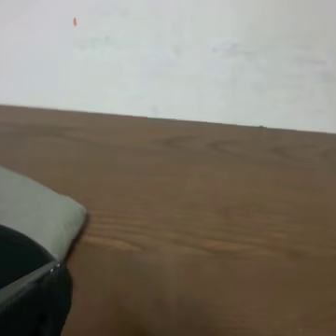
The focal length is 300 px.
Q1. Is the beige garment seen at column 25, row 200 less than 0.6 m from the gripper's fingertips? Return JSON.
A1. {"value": true}

